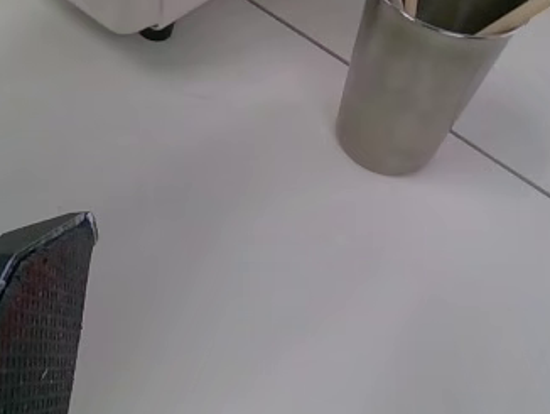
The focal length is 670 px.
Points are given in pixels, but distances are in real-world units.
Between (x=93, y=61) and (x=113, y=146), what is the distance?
5.3cm

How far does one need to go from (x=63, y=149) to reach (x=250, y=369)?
0.12 meters

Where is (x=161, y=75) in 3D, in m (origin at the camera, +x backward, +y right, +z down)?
(-0.314, -0.054, -0.062)

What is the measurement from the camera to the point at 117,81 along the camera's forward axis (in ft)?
1.00

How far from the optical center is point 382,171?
11.86 inches

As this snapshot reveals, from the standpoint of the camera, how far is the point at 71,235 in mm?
92

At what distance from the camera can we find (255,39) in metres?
0.34

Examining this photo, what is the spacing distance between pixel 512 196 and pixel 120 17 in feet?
0.62

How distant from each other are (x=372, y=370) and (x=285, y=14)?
0.20m

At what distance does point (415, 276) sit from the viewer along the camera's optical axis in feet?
0.88

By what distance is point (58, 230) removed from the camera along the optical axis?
0.09 metres

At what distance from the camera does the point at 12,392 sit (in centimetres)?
6.9

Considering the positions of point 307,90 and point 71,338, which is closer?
point 71,338

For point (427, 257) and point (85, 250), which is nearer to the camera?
point (85, 250)

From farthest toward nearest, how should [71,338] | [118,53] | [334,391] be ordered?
[118,53] → [334,391] → [71,338]

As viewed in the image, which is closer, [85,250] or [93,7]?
[85,250]

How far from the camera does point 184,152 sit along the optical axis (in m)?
0.29

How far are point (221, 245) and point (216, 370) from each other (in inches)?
2.07

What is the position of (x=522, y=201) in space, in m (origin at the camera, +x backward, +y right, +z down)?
(-0.307, 0.110, -0.002)

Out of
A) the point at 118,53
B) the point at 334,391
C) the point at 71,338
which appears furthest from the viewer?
the point at 118,53

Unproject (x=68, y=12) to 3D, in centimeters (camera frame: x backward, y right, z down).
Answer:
(-32.7, -10.4, -9.7)

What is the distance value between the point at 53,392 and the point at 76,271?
19 mm

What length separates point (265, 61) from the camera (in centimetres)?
33.5
